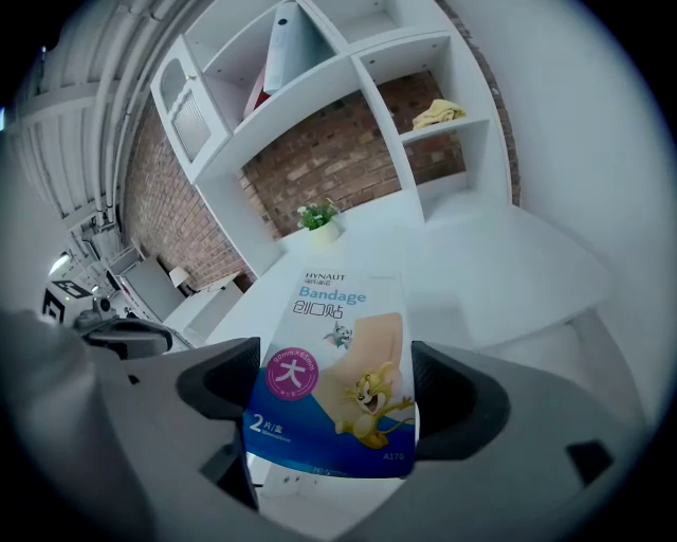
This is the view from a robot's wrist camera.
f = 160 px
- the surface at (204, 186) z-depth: 52 cm.
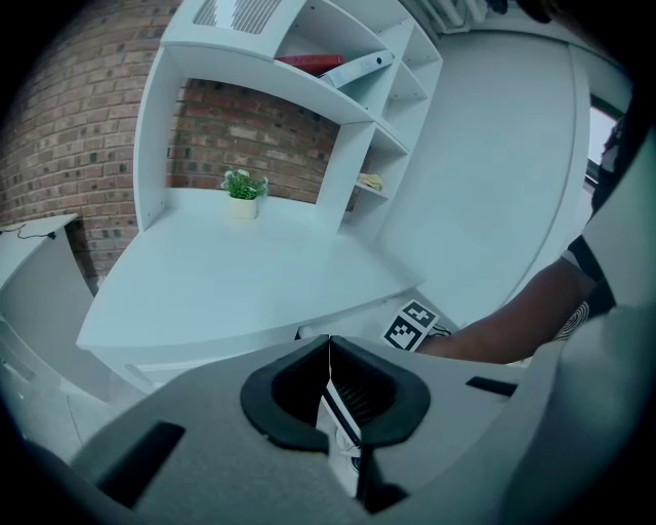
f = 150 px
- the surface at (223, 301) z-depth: 25 cm.
